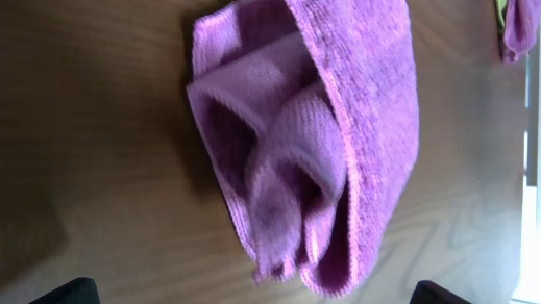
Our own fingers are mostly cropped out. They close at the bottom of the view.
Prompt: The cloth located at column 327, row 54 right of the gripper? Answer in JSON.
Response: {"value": true}

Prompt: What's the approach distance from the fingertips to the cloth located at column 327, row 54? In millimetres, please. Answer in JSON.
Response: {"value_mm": 45}

